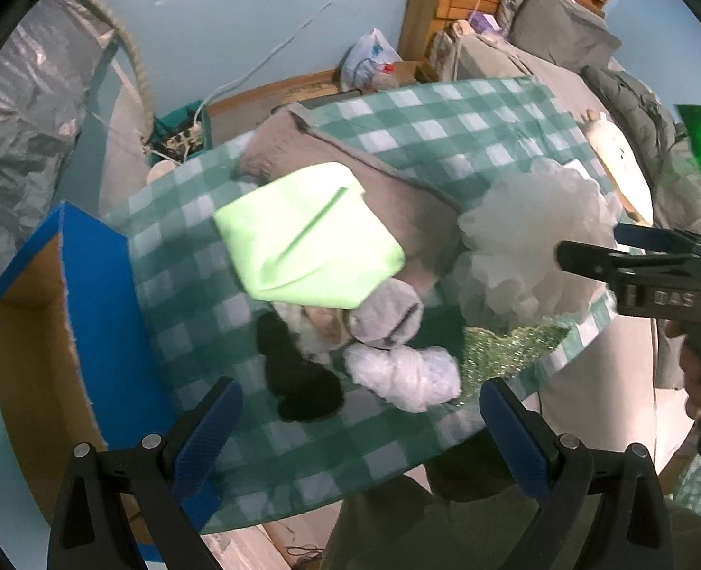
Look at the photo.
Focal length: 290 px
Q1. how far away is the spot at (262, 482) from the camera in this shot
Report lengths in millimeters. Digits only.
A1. 217

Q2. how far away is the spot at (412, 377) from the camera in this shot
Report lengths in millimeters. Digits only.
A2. 202

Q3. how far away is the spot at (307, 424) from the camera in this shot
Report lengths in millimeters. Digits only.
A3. 232

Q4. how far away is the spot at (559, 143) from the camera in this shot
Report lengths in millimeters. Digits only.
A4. 308

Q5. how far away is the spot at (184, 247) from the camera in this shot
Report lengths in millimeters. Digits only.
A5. 261

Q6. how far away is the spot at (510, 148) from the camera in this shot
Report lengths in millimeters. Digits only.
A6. 302

